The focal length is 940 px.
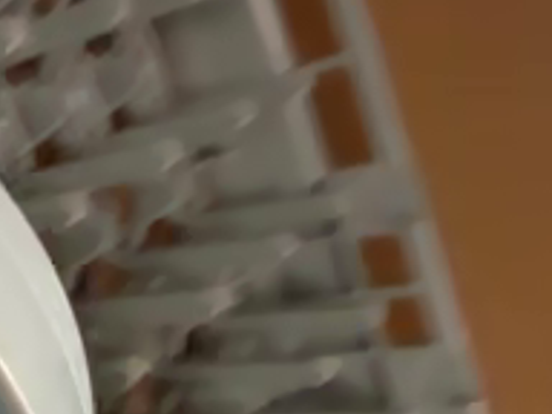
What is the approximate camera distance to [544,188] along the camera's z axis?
2.009ft

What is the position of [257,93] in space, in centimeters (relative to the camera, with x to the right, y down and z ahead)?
(-1.0, -5.4, 44.8)

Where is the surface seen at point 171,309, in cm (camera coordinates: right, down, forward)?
(-4.3, 4.0, 37.1)

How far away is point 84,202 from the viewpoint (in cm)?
36.8

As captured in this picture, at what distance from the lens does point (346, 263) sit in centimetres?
46.0

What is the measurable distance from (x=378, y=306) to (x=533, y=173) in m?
0.197

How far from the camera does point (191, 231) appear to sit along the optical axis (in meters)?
0.439

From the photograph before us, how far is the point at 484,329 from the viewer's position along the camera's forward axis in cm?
66.0

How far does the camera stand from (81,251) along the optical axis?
1.208 feet

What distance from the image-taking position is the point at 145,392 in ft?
1.350

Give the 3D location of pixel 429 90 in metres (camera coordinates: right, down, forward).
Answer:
(0.092, -0.073, 0.611)

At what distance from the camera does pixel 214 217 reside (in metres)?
0.443

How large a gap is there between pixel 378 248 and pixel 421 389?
70mm

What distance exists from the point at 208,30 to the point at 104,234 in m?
0.125

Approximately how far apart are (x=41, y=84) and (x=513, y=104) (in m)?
0.333

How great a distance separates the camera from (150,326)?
37.4 centimetres
